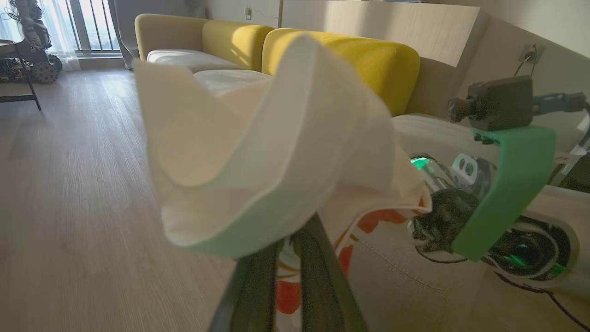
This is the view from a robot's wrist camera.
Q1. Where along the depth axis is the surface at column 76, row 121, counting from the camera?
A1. 1.473m

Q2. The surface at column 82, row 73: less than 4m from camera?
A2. yes

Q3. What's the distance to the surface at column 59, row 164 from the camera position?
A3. 1.055m

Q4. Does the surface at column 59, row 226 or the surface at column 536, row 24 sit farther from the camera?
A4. the surface at column 536, row 24

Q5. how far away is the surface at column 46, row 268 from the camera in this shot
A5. 0.628m

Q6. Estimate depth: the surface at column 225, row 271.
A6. 0.687m

